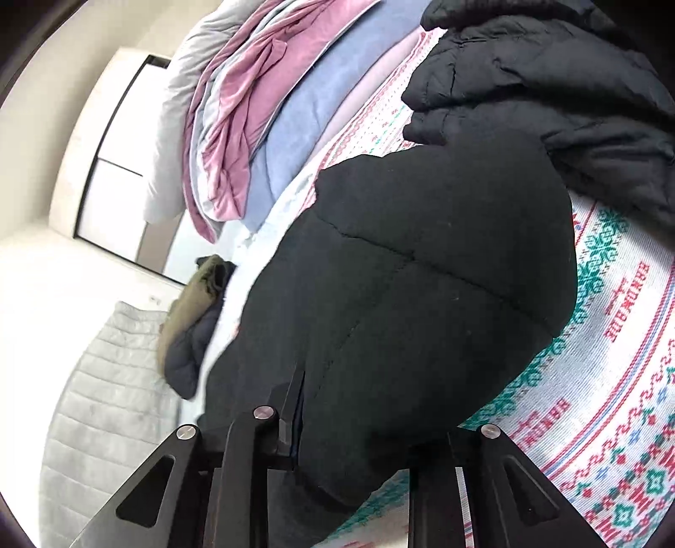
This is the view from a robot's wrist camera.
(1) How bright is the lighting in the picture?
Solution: Bright, with washed-out pale areas
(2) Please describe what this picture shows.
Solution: A black two-jawed gripper is at a piece of dark fabric on a patterned cloth, with a black quilted item and pink and blue bedding nearby.
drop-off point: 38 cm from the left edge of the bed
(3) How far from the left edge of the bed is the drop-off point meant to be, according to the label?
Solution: The label puts the drop-off point 38 cm from the left edge of the bed.
(4) Which lies at a shorter distance from the camera: the spot at column 492, row 122 or the olive garment located at column 190, row 307?
Solution: the spot at column 492, row 122
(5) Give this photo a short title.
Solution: Gripper holding dark fabric
